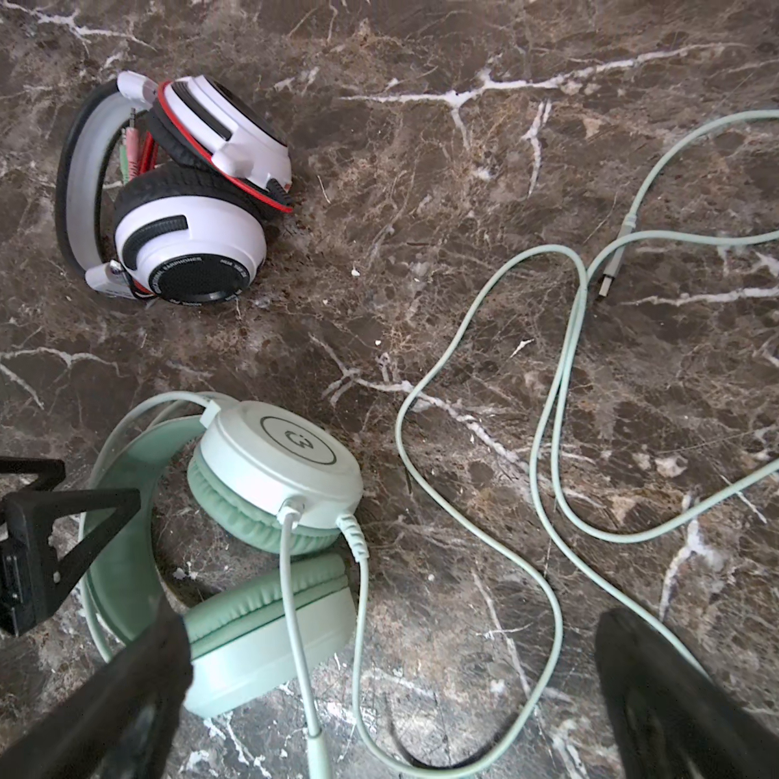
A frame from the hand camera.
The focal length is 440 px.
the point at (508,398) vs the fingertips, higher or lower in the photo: higher
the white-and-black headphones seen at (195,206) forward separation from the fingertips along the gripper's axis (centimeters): 23
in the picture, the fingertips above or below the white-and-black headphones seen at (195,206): below
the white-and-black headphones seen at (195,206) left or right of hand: left
